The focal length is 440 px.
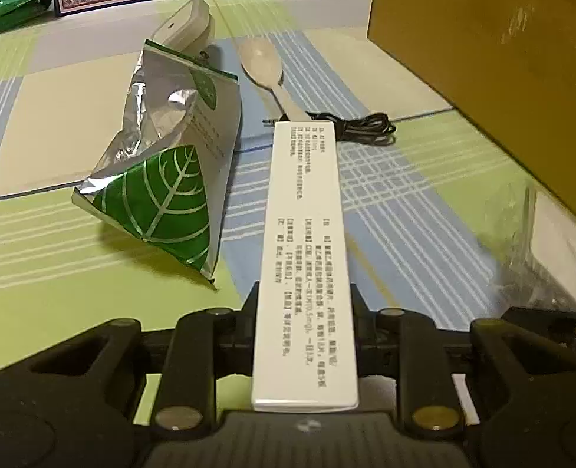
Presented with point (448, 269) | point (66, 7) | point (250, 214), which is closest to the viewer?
point (448, 269)

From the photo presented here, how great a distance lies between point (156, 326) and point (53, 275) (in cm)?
7.0

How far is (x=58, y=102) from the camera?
32.4 cm

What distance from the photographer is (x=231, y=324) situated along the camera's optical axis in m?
0.107

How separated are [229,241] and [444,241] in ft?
0.415

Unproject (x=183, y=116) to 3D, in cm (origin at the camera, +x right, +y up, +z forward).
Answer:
(-6.0, 6.6, 24.1)

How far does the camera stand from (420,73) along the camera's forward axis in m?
0.376

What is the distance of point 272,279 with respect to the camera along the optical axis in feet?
0.376

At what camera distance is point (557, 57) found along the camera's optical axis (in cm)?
23.6

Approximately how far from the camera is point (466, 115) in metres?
0.347

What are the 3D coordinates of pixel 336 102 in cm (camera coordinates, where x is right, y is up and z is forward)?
(3.9, 10.6, 34.4)

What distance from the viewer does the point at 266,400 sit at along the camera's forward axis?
8.9 cm

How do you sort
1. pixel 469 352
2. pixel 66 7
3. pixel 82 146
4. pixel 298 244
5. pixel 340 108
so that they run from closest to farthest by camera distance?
pixel 469 352 → pixel 298 244 → pixel 82 146 → pixel 340 108 → pixel 66 7

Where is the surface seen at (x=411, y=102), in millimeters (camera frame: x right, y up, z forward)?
(105, 111, 353)

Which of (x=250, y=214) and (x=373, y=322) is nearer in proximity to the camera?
(x=373, y=322)

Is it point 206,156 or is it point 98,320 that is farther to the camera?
point 206,156

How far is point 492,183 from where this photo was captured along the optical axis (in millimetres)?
292

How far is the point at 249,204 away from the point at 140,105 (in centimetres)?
9.7

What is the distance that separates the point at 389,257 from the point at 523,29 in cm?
18.8

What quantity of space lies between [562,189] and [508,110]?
0.242 ft

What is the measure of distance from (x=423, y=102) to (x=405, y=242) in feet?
0.538

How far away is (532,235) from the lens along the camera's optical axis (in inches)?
6.87
